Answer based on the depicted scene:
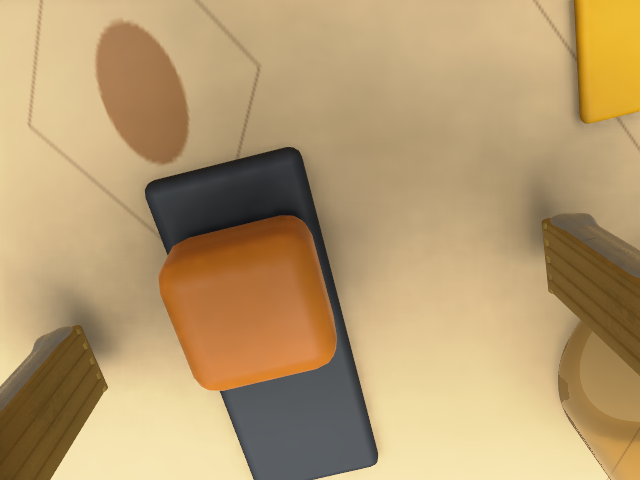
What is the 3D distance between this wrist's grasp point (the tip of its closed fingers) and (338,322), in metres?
0.018

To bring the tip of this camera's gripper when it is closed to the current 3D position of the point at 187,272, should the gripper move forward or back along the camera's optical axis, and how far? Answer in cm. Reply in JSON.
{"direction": "back", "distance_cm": 2.5}

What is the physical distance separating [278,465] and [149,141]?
12.8cm

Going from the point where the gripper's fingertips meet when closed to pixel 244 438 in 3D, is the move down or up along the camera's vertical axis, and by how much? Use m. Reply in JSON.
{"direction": "down", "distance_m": 0.053}

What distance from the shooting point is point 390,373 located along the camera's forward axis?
7.86 inches

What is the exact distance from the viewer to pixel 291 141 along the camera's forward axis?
0.165m

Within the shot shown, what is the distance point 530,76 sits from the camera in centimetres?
16.2

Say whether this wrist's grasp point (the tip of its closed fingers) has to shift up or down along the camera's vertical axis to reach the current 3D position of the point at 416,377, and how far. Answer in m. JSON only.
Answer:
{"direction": "down", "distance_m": 0.030}

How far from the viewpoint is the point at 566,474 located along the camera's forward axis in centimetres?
22.4

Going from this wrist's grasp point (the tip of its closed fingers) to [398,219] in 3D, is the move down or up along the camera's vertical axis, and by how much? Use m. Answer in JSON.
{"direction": "up", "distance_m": 0.027}

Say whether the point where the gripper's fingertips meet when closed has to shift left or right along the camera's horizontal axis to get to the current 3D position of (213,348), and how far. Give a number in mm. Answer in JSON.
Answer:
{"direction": "left", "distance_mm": 28}

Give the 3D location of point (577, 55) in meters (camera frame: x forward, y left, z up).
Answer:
(0.158, -0.075, 0.054)

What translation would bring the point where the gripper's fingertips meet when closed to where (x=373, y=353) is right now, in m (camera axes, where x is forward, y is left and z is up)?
(0.025, -0.021, -0.020)

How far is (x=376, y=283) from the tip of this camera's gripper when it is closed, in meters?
0.026

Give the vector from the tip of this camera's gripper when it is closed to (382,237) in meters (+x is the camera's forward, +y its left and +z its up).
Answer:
(0.008, -0.022, 0.022)

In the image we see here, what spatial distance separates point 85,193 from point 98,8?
2.12 inches

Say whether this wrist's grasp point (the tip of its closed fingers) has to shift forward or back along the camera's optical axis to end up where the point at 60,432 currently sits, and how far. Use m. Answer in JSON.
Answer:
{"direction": "back", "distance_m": 0.022}

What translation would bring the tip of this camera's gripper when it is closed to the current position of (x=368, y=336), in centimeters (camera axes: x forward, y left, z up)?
(2.2, -1.9, -1.4)

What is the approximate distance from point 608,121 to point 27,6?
0.172m

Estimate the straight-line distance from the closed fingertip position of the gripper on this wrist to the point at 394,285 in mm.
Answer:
31
